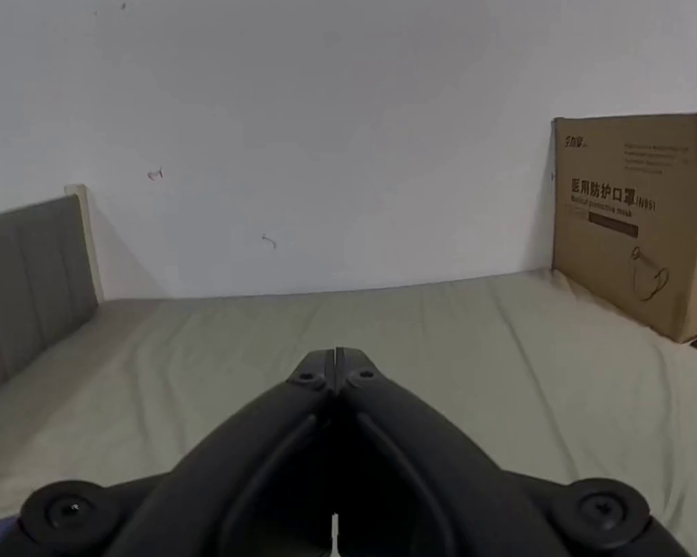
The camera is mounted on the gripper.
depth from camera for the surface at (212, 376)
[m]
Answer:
Close to 0.744 m.
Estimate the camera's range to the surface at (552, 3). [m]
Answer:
About 0.930 m from the camera.
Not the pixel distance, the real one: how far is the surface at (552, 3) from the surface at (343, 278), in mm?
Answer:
Estimated: 1132 mm.
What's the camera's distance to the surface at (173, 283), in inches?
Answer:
44.9 in, roughly.
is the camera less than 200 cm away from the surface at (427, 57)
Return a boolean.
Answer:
True
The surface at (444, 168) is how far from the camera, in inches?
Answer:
Looks like 43.1 in.
